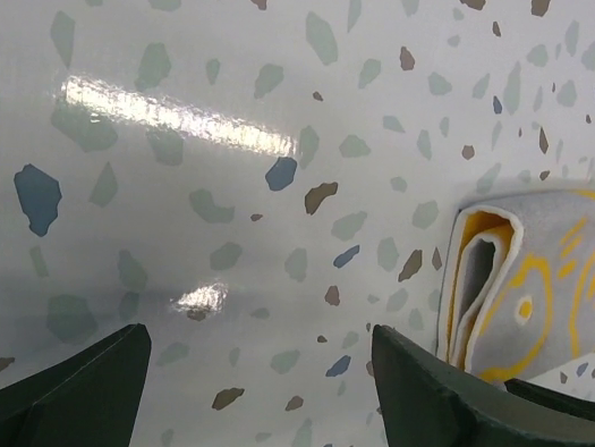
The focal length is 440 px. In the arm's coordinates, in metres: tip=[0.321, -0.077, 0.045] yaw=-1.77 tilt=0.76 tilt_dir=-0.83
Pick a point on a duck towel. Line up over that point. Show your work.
Duck towel: at (541, 287)
Spot straight below the gripper: (216, 300)
Offset right in the picture: about 0.208 m
Offset up in the picture: about -0.022 m (as if seen from straight overhead; perspective puts the point's pixel above the landing spot)
Picture right, in the arm's axes = (cos(yaw), sin(yaw)) = (cos(-1.77), sin(-1.77)) = (-0.198, -0.980)
Picture up, in the arm's axes = (-sin(yaw), cos(yaw)) = (0.980, -0.198)
Move = offset right * picture right + offset up * picture up = 0.208 * (-0.198, -0.980) + (-0.022) * (0.980, -0.198) = (-0.063, -0.199) m
Target = tip + move = (0.321, -0.077) + (-0.063, -0.199) = (0.258, -0.276) m
Length of the move = sqrt((-0.063)^2 + (-0.199)^2) = 0.209 m
Lined up already (within 0.02 m)? 0.209 >= 0.02, so no
